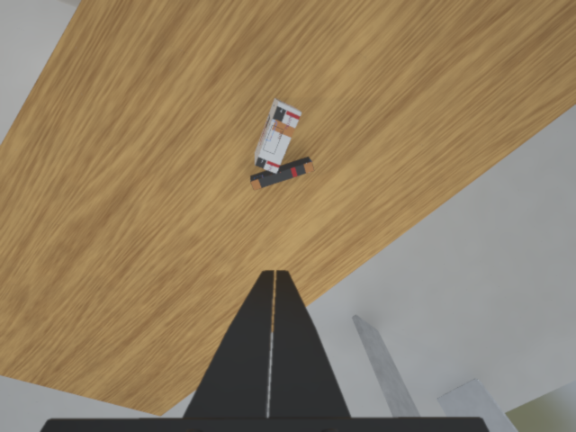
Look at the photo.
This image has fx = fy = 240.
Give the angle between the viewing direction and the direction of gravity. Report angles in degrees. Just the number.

30

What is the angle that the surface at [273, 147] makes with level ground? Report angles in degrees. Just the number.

0

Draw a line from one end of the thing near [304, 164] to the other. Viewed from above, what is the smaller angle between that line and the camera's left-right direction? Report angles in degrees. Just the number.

17

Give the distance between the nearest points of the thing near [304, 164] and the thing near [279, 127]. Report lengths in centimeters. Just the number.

1.3

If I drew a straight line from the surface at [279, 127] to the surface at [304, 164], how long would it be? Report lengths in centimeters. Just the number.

9.1

